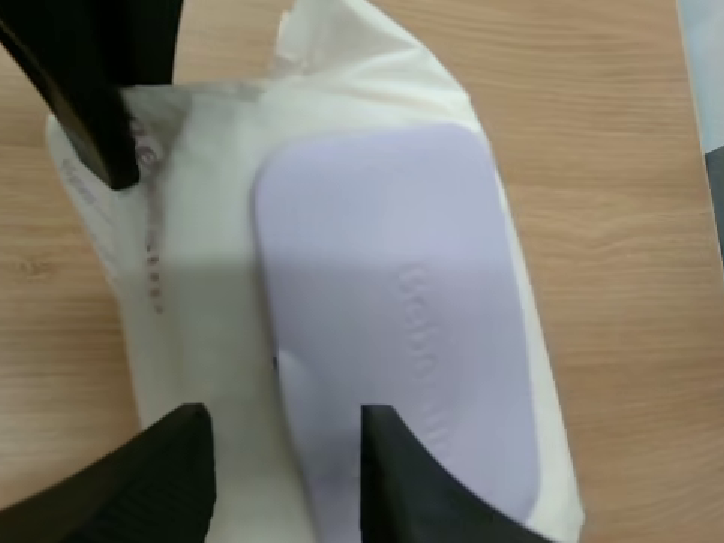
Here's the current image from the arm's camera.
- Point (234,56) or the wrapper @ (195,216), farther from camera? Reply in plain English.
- I'd go with point (234,56).
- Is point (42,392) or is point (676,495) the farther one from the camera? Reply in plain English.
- Point (676,495) is deeper.
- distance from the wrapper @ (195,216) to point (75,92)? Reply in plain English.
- Roughly 3.4 centimetres.
